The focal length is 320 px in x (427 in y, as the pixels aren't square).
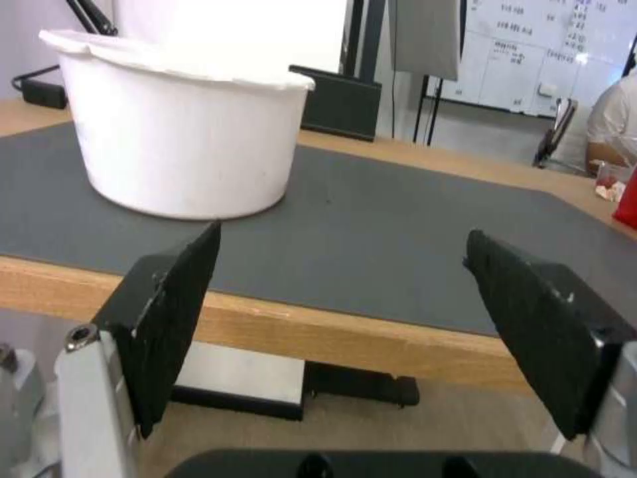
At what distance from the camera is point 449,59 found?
5.581ft

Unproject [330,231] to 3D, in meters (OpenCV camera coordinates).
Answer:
(0.012, -0.007, 0.304)

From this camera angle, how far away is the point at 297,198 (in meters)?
0.35

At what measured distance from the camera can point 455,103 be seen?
9.562 feet

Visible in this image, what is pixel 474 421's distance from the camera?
126.3cm

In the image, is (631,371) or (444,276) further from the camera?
(444,276)

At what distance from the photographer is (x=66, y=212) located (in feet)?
0.83

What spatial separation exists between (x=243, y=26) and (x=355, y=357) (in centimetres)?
72.9

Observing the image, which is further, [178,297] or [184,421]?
[184,421]

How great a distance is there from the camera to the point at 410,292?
243 millimetres

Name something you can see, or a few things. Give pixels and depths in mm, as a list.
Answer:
- mat (371, 226): 328 mm
- bowl (180, 126): 231 mm

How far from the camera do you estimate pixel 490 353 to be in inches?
8.16

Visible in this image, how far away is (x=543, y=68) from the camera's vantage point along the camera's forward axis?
2.68 meters

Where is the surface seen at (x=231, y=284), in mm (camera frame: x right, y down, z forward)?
(-57, 22, 217)

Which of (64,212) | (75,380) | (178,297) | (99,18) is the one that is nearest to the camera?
(75,380)

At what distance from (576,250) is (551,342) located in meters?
0.36

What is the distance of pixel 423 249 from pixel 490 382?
11.2cm

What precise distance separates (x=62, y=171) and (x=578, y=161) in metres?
2.48
